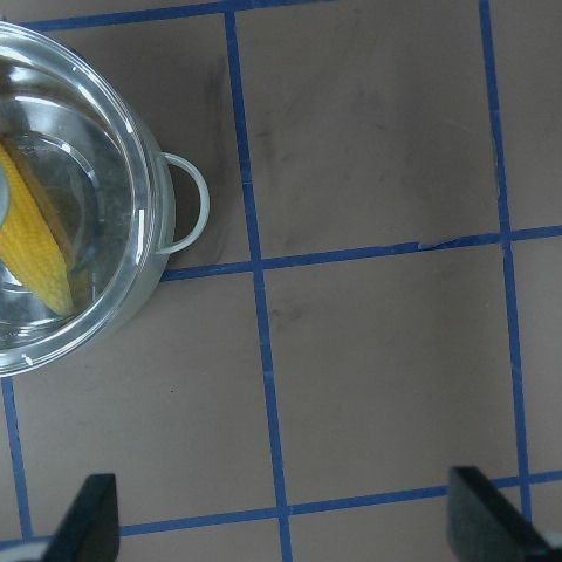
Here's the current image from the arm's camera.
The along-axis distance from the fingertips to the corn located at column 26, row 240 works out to 9.9 in.
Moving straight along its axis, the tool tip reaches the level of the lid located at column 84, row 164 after 10.9 in.
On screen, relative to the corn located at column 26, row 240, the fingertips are lower.
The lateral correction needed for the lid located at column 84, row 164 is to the left.
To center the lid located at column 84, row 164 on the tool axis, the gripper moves 5.2 in left and 4.9 in up.
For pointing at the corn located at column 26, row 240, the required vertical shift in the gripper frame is up.
